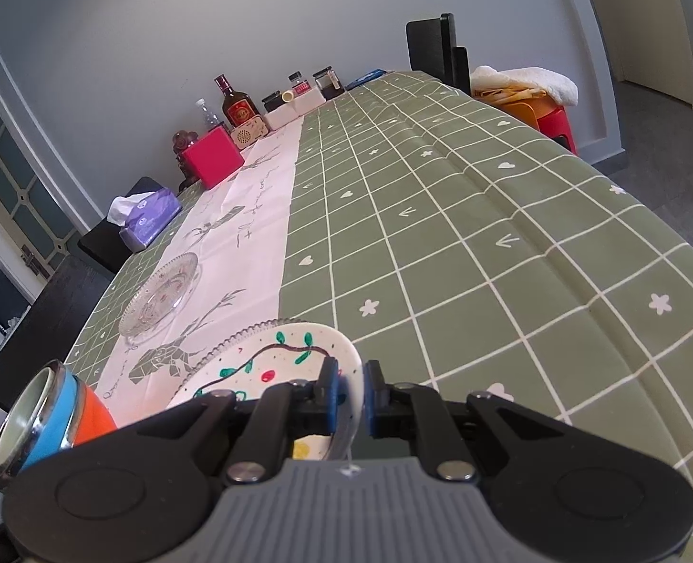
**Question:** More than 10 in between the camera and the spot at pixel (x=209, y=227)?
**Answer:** Yes.

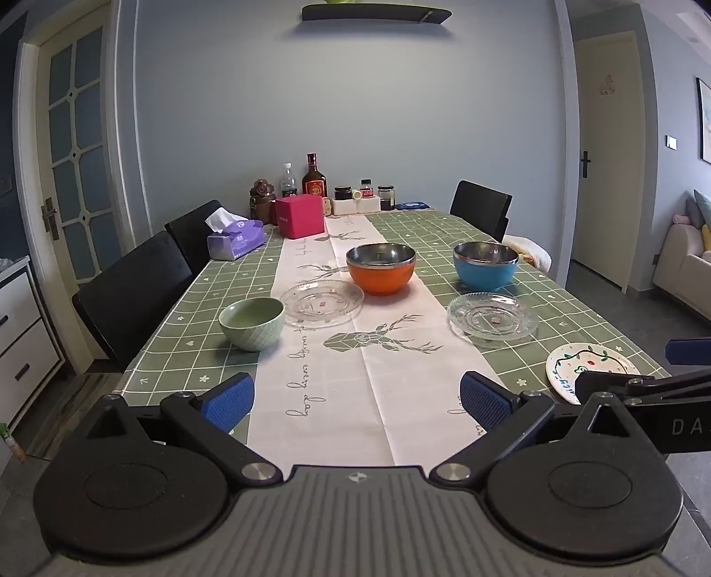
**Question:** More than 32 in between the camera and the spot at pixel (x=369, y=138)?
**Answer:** Yes.

